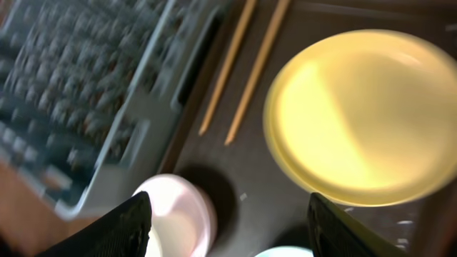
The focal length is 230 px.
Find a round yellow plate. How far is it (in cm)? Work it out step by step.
Position in the image: (360, 116)
Endpoints: (360, 31), (360, 205)
Size in the image = 205 - 31 = 174 px
Real size ≈ 18.3 cm
Depth = focal length × real size / size in the image = 230 × 18.3 / 174 = 24.2 cm
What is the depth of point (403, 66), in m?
0.23
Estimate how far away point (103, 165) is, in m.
0.26
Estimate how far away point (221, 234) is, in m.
0.28
